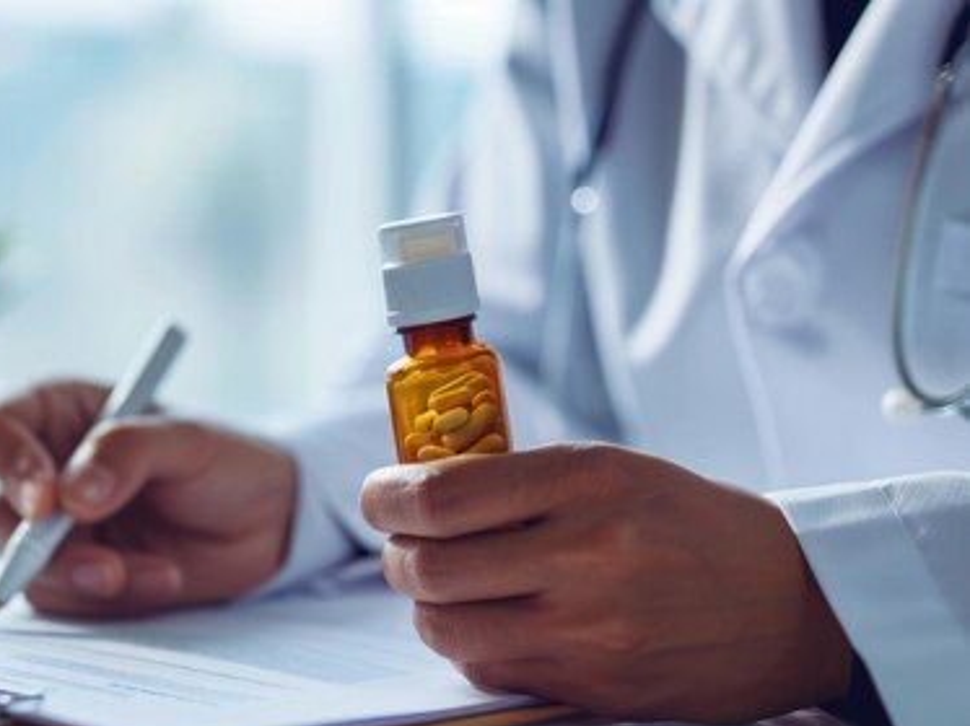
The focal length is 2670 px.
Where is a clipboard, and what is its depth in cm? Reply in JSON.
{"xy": [9, 714], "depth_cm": 77.3}
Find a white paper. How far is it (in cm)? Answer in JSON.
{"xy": [159, 662], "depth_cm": 86.2}
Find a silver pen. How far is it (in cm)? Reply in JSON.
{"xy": [58, 522], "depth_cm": 98.4}
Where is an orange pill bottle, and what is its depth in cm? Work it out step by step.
Pixel: (439, 346)
Edge pixels: (418, 219), (455, 452)
Size in pixels = √((455 - 418)² + (452 - 219)²) = 236 px
Actual size ≈ 6.8 cm
Distance = focal length · actual size / size in pixels = 2670 · 6.8 / 236 = 76.9 cm
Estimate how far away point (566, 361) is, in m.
1.32
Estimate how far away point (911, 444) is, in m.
1.04
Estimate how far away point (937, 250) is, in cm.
98.6
